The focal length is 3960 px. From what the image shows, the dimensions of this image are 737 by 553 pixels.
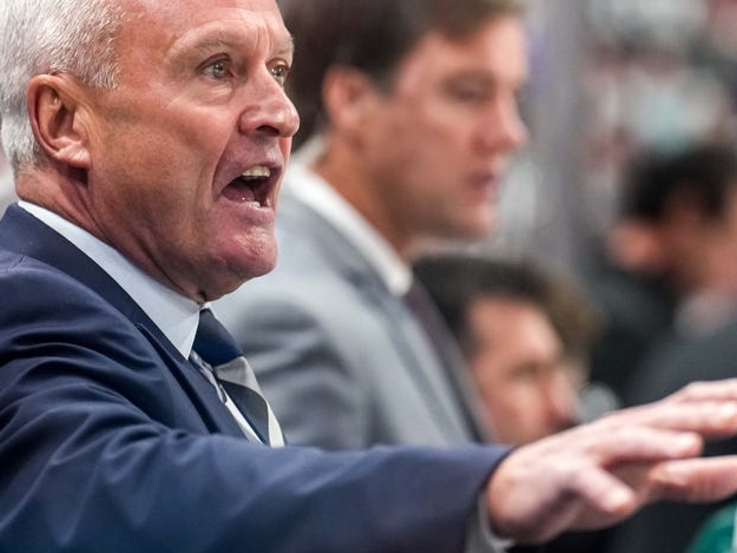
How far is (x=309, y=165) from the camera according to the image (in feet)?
18.8

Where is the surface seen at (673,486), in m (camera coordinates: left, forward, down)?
(-0.18, 2.35, 0.12)

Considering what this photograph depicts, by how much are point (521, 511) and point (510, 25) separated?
3569mm

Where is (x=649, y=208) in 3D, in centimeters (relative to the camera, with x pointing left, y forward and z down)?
(-77, 1090, -19)

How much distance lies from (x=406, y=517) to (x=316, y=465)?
11 cm

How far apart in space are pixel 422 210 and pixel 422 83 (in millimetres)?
199

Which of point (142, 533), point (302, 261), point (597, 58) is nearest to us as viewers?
point (142, 533)

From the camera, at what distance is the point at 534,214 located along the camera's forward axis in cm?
1130

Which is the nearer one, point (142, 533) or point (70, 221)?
point (142, 533)

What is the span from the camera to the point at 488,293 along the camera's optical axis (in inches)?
280

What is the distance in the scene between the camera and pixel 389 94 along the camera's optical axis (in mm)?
5682

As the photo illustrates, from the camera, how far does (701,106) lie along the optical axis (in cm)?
1863

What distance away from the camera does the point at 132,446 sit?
2.56m

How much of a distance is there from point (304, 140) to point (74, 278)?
279 cm

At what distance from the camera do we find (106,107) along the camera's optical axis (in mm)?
3207

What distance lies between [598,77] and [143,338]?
43.8ft

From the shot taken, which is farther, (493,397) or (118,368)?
(493,397)

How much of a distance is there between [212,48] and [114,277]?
0.20 m

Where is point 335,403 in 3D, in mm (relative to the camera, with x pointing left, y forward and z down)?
(39, 4729, 152)

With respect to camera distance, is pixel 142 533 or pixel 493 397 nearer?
pixel 142 533

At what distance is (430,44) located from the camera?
576cm

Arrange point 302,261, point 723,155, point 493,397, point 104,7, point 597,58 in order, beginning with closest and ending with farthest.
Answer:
1. point 104,7
2. point 302,261
3. point 493,397
4. point 723,155
5. point 597,58

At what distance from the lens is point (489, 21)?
5.80 m
